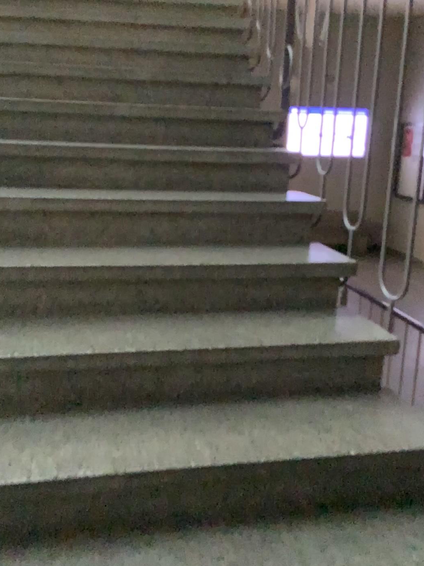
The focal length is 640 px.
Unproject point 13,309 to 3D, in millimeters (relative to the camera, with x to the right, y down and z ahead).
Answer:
(-569, 75, 1814)

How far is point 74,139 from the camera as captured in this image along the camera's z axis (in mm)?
2494

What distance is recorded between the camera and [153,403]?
1657 millimetres

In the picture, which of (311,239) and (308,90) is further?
(308,90)

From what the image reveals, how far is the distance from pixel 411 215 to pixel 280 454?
0.79 metres

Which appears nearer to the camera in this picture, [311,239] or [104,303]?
[104,303]

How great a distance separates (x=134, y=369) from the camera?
1622mm

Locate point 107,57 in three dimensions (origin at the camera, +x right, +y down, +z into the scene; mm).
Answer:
(-498, -1079, 3021)

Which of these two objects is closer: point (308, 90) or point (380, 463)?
point (380, 463)

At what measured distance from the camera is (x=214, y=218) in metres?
2.19

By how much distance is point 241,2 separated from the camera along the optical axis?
3517mm

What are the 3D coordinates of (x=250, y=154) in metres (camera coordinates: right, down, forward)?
(0.15, -0.51, 2.54)

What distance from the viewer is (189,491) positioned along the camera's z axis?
141 centimetres

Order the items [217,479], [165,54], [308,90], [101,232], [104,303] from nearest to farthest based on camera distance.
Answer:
[217,479], [104,303], [101,232], [308,90], [165,54]

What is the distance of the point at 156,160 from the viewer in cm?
243

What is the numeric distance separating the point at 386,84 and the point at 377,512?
1171mm

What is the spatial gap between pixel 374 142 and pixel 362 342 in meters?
0.58

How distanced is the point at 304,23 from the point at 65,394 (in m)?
1.75

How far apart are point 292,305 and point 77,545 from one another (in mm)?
962

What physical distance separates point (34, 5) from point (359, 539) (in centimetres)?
314

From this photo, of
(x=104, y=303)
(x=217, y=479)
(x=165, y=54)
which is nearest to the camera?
(x=217, y=479)

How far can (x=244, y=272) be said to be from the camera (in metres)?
1.95

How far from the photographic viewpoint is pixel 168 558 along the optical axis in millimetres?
1316
